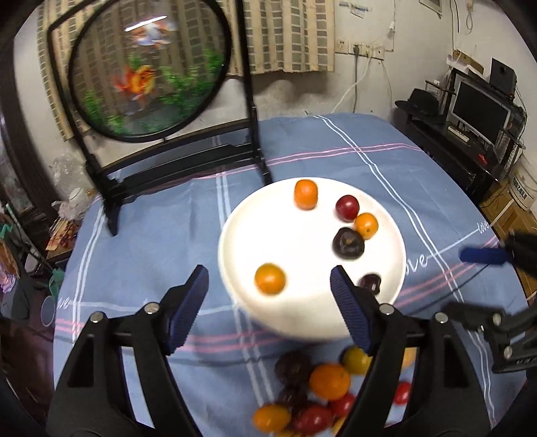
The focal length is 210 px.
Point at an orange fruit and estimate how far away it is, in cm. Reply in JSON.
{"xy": [270, 279], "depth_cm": 22.4}
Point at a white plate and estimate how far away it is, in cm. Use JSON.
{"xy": [285, 235], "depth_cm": 30.2}
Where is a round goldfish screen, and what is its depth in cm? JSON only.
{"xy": [147, 67], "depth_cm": 22.5}
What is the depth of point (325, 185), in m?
0.34
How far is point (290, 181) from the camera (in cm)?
34.2
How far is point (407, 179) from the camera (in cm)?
35.6
